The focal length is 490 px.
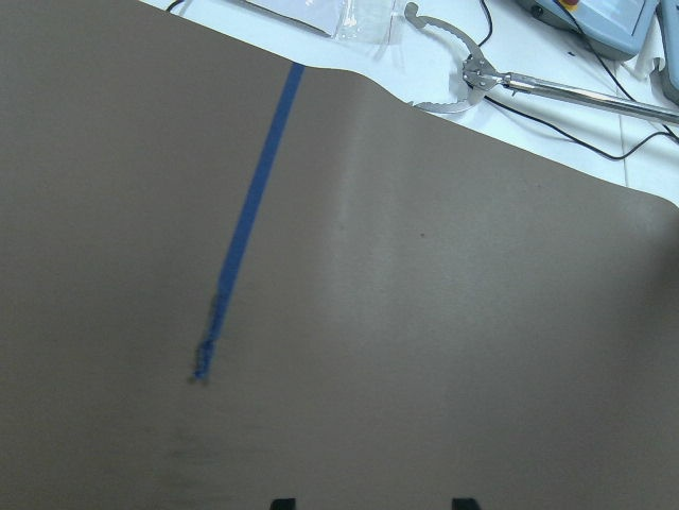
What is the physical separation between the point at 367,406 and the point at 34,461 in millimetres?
174

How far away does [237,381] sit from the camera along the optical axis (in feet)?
0.91

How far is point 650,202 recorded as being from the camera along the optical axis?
44.0 centimetres

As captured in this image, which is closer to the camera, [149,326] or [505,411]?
[149,326]

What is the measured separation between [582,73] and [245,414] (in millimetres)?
646

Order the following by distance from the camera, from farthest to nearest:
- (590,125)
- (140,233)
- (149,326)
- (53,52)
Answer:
(590,125), (53,52), (140,233), (149,326)

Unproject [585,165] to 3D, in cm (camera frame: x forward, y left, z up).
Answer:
(59.5, -29.5, 11.2)

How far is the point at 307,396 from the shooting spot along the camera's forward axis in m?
0.28

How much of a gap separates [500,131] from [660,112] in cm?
22.6

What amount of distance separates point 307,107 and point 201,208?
11.9cm

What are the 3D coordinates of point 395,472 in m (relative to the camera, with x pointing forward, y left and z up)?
(0.282, -0.032, -0.123)

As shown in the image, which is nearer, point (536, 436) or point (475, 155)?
point (536, 436)

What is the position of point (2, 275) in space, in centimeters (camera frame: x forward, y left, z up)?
(26.7, 18.3, -1.0)

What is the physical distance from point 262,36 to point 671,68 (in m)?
0.57

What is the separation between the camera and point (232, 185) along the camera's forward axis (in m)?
0.33

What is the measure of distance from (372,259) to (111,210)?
0.549 ft

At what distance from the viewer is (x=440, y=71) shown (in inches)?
23.18

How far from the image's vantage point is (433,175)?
382mm

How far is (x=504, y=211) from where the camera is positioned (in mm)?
387

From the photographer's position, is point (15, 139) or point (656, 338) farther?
point (656, 338)

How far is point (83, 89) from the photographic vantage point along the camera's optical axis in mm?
327

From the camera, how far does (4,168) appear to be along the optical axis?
29.1 cm

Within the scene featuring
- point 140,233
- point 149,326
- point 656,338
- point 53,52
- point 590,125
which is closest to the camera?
point 149,326
